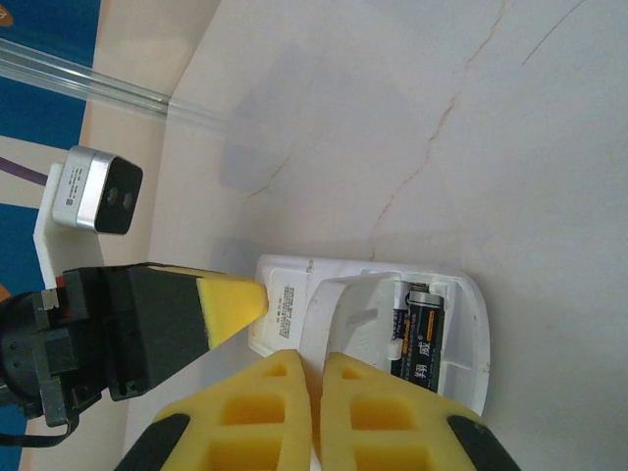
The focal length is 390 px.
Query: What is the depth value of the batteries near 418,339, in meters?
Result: 0.116 meters
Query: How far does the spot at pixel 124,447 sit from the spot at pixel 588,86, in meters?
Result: 0.692 meters
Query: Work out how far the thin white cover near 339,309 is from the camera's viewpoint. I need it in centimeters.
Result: 9.2 centimeters
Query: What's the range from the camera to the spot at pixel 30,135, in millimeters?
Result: 622 millimeters
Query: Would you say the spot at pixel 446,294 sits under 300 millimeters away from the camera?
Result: yes
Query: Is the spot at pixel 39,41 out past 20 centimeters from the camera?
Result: yes
